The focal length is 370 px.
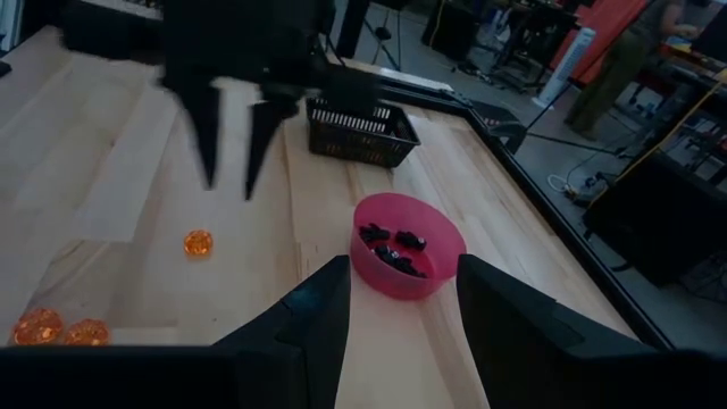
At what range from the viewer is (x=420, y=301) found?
364 millimetres

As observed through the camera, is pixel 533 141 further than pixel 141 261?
Yes

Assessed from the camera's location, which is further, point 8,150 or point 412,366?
point 8,150

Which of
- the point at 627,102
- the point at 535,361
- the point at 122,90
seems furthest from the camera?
the point at 627,102

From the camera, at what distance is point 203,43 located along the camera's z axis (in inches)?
7.03

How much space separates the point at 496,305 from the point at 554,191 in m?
2.84

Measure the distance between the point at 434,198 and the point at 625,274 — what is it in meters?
2.11

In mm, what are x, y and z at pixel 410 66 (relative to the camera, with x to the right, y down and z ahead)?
(411, -1321, 3518)

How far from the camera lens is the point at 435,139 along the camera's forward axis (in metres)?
0.67

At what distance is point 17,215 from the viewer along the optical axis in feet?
0.97

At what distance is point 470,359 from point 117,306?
0.29m

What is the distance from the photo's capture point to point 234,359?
36 mm

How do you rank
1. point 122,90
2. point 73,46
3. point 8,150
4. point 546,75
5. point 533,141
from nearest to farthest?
point 73,46, point 8,150, point 122,90, point 533,141, point 546,75

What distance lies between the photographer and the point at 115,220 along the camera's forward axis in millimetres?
321

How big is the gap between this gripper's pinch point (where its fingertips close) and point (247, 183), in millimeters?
186

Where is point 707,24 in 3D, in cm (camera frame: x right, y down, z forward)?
(220.8, -117.7, 239.6)

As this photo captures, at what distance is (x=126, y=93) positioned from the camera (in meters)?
0.47

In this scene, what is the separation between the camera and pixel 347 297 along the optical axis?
95mm

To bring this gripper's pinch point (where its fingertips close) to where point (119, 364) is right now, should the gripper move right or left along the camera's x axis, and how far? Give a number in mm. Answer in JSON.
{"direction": "left", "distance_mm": 35}

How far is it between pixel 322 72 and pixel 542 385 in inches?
8.68

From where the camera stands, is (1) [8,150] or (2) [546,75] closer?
(1) [8,150]

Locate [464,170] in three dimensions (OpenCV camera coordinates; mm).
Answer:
(158, -56, 607)

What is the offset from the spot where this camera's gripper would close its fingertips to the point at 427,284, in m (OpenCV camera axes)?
(0.044, 0.053, 0.226)

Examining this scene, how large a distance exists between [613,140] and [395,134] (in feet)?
12.83

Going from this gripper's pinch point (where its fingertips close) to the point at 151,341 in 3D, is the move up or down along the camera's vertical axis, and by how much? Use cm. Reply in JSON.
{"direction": "down", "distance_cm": 7.7}

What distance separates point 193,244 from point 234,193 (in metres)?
0.09

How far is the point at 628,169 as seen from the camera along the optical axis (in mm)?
2135
